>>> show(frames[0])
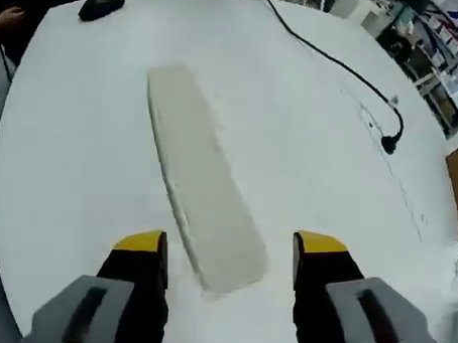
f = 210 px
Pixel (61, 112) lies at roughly 188 mm from the camera.
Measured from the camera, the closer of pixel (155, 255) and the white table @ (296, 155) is pixel (155, 255).
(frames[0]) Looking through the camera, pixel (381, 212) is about 255 mm away.
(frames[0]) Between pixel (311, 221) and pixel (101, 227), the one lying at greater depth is pixel (311, 221).
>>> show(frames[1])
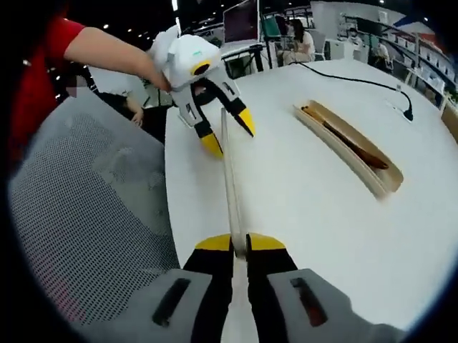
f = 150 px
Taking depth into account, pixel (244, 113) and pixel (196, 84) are 92 mm apart.
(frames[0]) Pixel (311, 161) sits 255 mm from the camera.
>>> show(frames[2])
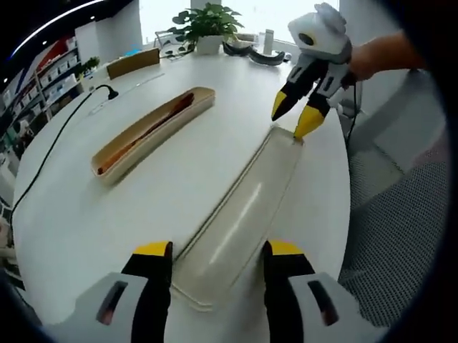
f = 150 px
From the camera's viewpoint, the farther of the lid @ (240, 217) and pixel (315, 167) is pixel (315, 167).
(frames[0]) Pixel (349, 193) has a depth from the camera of 252 mm.
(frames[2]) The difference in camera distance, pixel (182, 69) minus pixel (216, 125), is 228 mm.
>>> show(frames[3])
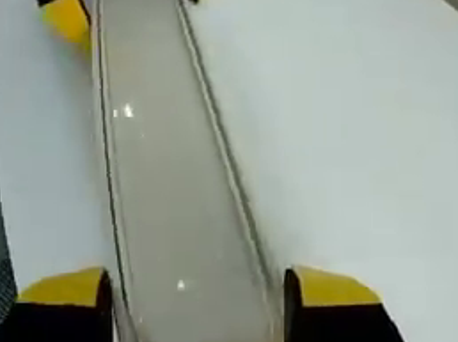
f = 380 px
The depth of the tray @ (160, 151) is 147 mm.
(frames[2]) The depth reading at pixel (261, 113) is 248 mm.
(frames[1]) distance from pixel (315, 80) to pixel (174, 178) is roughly 482 mm
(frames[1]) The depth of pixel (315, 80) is 379 mm.
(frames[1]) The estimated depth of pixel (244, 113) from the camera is 230 mm.
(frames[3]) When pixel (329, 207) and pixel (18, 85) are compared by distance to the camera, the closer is pixel (329, 207).
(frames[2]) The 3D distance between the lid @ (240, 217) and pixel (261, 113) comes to 193 mm.
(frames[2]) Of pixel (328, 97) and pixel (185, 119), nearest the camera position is pixel (328, 97).
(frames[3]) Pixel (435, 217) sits 128 mm from the camera.
